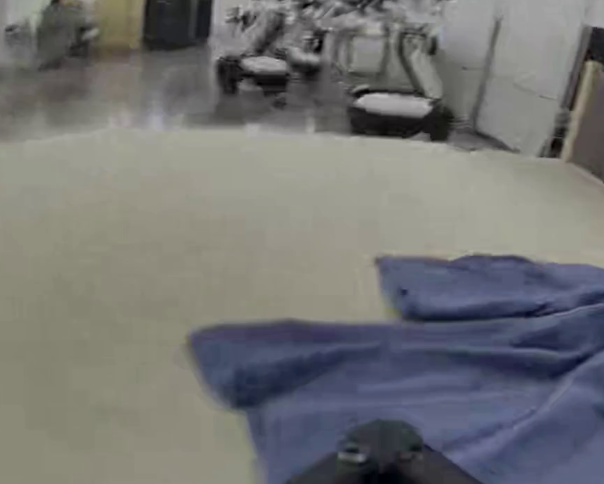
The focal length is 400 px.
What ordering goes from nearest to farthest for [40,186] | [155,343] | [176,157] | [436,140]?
[155,343], [40,186], [176,157], [436,140]

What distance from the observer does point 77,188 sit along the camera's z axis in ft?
1.95

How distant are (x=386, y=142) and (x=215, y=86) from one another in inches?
139.30

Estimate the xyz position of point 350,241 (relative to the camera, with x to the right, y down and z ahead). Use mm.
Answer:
(63, -1, 515)

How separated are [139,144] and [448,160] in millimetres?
724

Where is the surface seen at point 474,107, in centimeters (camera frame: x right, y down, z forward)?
(153.0, -125.7, 324.4)

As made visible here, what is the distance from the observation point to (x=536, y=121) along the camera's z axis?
2511 millimetres

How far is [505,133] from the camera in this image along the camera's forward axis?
9.399 feet

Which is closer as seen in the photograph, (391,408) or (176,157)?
(391,408)

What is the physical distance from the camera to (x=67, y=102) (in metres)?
3.37

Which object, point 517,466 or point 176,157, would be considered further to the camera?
point 176,157

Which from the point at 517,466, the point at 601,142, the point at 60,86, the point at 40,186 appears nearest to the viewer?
the point at 517,466

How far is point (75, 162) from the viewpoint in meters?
0.70

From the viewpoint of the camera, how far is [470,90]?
3279mm

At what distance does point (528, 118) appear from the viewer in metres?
2.59

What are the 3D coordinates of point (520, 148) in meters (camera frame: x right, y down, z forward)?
(1.675, -0.756, 2.710)

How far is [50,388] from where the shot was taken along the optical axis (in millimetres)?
272

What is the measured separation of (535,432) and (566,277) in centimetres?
27.3

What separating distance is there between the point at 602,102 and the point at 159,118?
2858 millimetres

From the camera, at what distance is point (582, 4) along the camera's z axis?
6.194ft

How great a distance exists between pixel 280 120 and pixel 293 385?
9.423ft

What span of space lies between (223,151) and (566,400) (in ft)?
2.40
